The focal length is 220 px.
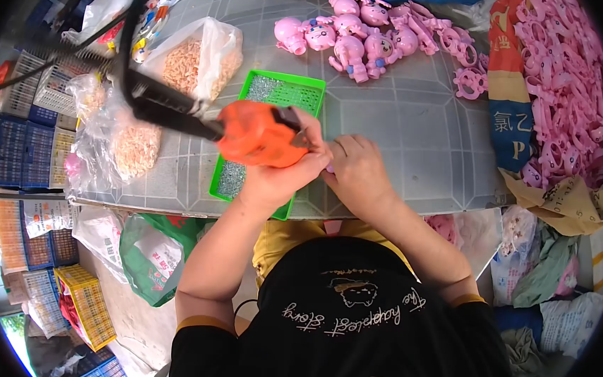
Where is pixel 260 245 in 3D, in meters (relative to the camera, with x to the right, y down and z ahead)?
(-0.099, 0.140, 0.511)

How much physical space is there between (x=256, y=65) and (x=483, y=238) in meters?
0.890

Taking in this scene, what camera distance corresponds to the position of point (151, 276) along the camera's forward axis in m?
0.634

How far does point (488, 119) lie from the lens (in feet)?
1.067

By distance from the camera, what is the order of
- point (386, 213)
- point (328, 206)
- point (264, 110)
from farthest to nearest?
point (328, 206)
point (386, 213)
point (264, 110)

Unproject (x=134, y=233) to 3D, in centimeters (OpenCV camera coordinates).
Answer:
(-59.3, 17.1, 58.9)

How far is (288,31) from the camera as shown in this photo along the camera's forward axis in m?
0.341

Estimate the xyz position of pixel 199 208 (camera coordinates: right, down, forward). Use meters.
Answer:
(-0.202, 0.043, 0.394)

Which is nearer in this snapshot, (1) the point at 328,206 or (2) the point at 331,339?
(2) the point at 331,339

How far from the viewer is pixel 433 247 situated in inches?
10.85

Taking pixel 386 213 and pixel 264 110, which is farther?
pixel 386 213

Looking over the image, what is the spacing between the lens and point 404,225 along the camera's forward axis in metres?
0.280

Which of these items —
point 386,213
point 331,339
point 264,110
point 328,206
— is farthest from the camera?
point 328,206

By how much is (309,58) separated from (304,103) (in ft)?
0.356

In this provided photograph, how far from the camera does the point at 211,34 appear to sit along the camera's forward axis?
29.5 cm

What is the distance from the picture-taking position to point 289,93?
36.9 cm

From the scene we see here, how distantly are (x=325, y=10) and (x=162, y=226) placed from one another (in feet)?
2.479

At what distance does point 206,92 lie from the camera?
0.346 m

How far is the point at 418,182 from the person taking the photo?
0.350 meters

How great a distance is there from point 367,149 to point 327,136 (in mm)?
100

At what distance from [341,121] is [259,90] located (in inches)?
6.38

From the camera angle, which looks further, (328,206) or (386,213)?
(328,206)

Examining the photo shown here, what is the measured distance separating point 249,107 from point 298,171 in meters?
0.085
